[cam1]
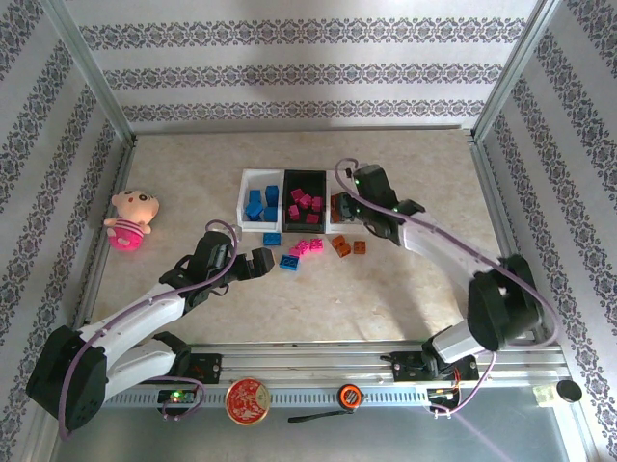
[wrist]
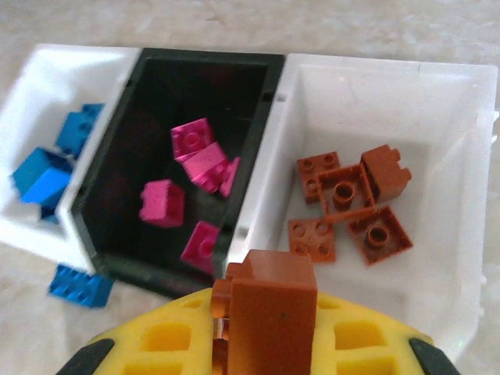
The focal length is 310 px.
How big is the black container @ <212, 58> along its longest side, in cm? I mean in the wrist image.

Approximately 18.0 cm.

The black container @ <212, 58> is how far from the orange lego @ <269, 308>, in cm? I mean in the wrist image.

Best guess: 20.3 cm.

